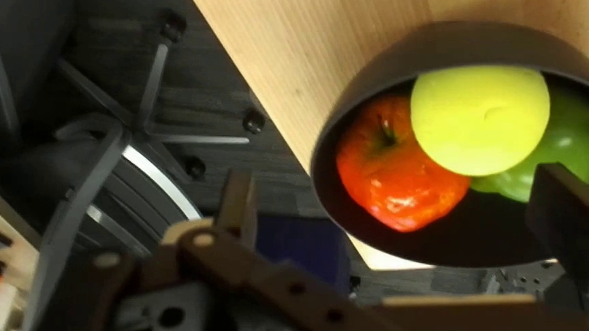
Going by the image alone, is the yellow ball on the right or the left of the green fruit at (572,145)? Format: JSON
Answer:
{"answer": "left"}
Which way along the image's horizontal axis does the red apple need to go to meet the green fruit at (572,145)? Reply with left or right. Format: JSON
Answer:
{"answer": "right"}
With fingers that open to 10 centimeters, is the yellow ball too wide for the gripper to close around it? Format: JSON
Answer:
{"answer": false}
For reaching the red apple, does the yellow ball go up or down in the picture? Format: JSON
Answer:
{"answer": "down"}
